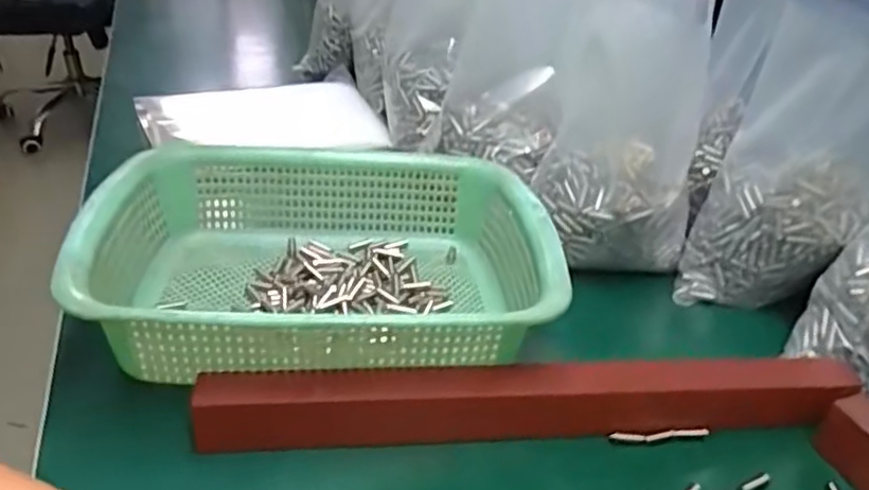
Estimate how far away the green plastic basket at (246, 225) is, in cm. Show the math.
Edges: (51, 273), (569, 270)
True size ≈ 36.3 cm
Size in the image = √((569 - 51)² + (273 - 270)²) = 518 px
Focal length ≈ 680 px
Distance from the camera = focal length × true size / size in the image = 680 × 36.3 / 518 = 47.7 cm
